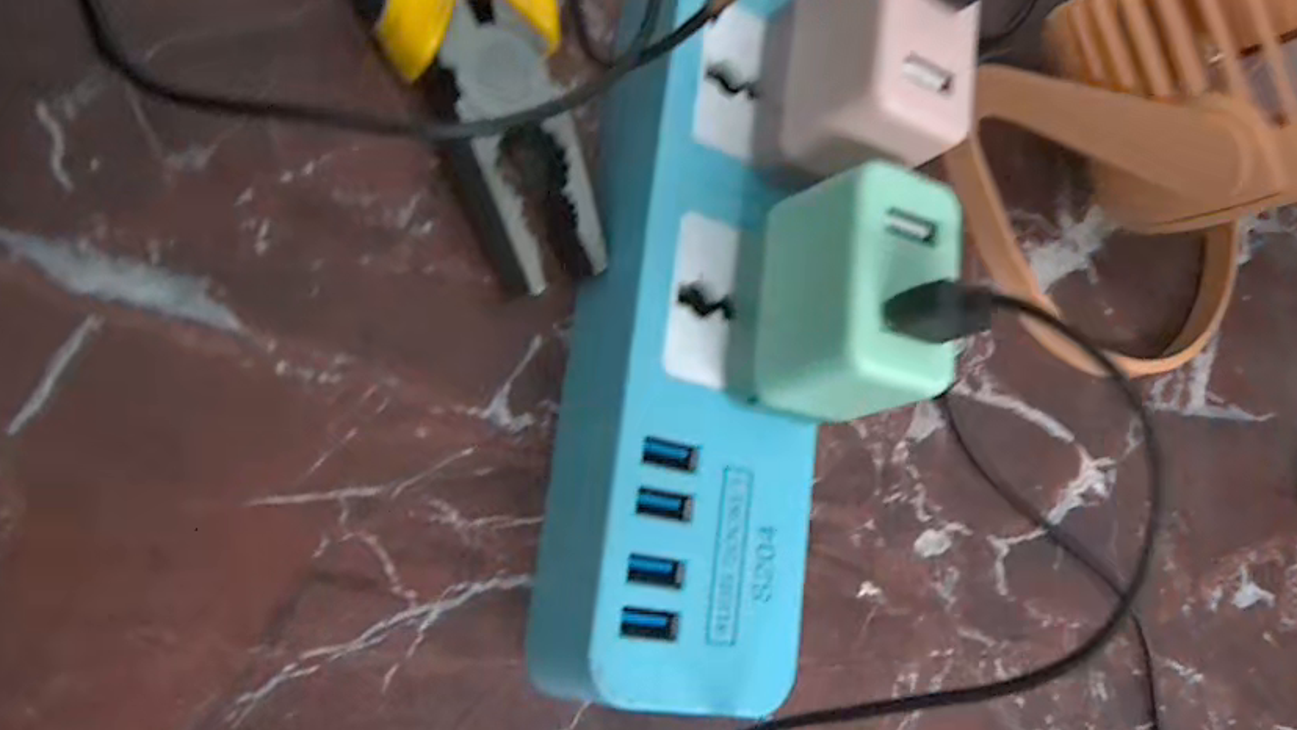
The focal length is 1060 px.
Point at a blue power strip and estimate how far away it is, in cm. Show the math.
Location: (679, 472)
Opposite edges: (655, 710), (721, 16)
Span in pixels = √((721 − 655)² + (710 − 16)²) = 697 px
True span ≈ 14.0 cm
Distance from the camera = focal length × true span / span in pixels = 1060 × 14.0 / 697 = 21.3 cm
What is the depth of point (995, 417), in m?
0.316
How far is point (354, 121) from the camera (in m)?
0.203
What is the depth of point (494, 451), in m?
0.224
